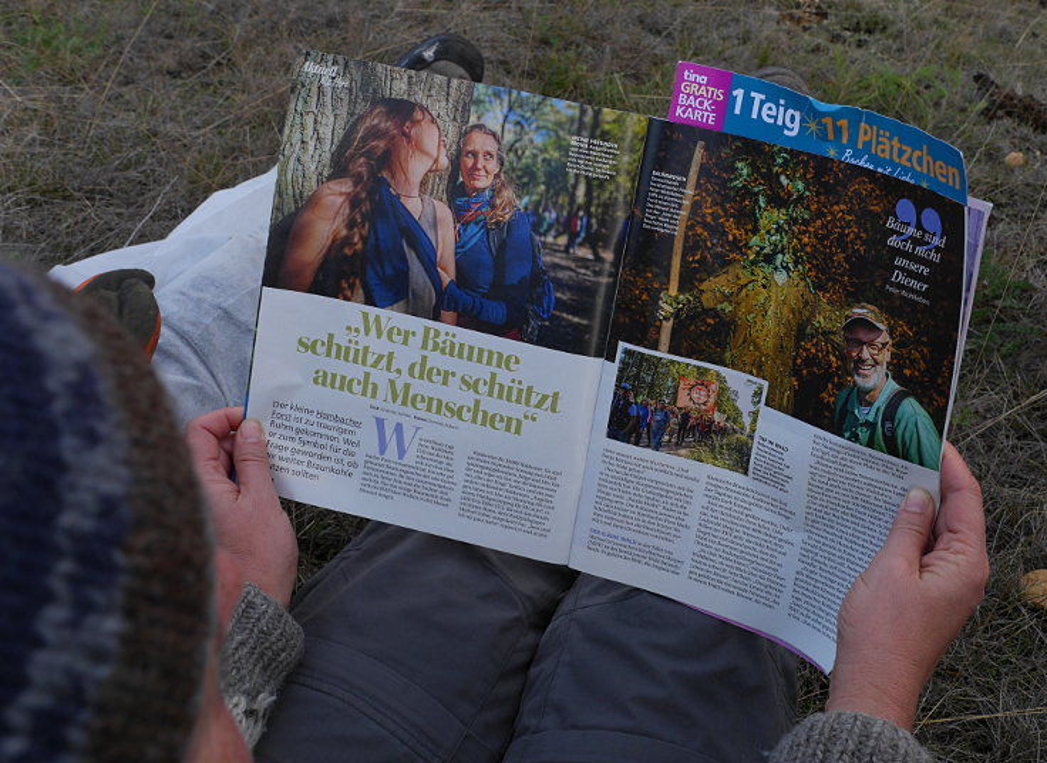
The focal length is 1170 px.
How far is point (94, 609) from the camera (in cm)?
39.4
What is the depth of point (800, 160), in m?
0.681
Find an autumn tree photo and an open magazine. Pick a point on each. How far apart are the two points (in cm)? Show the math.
Autumn tree photo: pixel (787, 271), depth ≈ 68.8 cm
Open magazine: pixel (618, 326), depth ≈ 69.9 cm
Gap across the image ≈ 10.4 cm
Depth gap = 69.9 − 68.8 = 1.1 cm
Total distance = √(gap across the image² + depth gap²) = √(10.4² + 1.1²) = 10.5 cm
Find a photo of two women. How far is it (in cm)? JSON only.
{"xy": [444, 208], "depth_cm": 70.1}
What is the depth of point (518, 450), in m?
0.695
